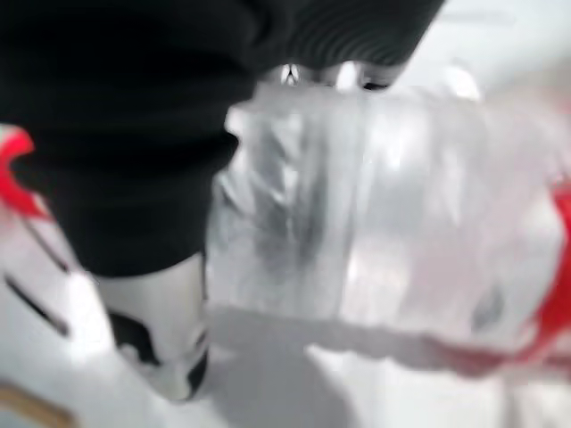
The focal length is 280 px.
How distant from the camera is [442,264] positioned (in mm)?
94

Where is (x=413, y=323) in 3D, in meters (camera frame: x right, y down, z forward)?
(0.052, 0.035, 0.104)

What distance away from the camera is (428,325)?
104mm

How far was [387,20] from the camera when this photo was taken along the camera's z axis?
7.3 centimetres

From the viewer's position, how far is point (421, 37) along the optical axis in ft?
0.286

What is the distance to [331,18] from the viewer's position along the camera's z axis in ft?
0.227

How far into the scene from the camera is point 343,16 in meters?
0.069

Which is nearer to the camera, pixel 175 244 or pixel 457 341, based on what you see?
pixel 175 244

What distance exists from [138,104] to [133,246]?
1.17 inches

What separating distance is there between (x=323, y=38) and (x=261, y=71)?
1.9 cm

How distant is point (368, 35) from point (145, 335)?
10.1 centimetres

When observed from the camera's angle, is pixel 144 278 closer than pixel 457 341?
Yes

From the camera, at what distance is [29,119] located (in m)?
0.045

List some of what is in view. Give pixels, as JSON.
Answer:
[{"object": "clear water bottle", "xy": [375, 223]}]

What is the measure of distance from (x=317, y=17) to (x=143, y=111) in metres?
0.050

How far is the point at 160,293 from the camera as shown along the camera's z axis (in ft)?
0.223

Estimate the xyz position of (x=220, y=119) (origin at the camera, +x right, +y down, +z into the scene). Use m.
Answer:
(-0.010, -0.022, 0.057)
